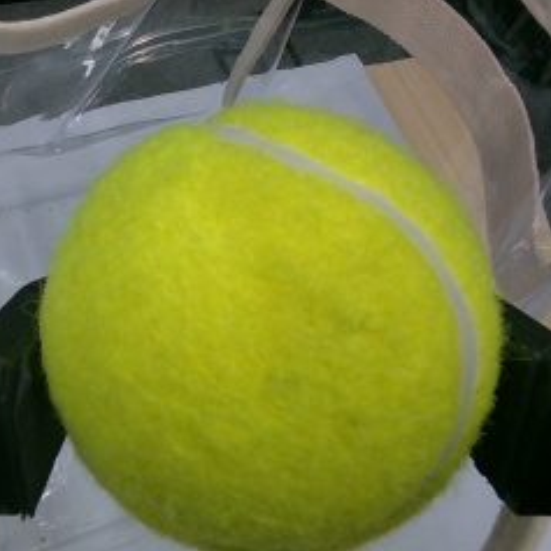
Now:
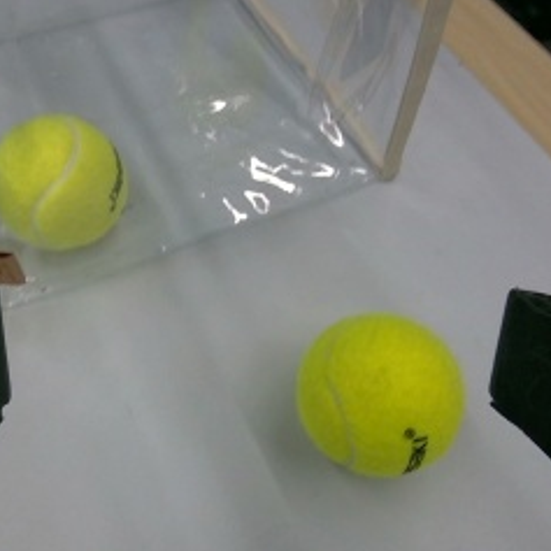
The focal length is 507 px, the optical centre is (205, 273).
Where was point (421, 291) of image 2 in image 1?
out of view
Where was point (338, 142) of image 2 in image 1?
hidden
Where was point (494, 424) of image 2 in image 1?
out of view
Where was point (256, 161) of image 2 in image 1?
hidden
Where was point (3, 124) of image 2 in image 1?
hidden
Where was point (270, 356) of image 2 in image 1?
out of view
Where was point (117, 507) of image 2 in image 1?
out of view
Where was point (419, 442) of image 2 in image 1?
out of view
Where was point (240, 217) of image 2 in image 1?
hidden
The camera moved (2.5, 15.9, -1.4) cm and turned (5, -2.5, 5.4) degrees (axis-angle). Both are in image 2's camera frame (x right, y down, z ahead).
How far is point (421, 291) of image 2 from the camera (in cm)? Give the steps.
In image 1: out of view, so can't triangulate
Depth ≈ 27.1 cm
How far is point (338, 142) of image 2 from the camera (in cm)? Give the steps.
In image 1: hidden, so can't triangulate
Depth ≈ 31.8 cm
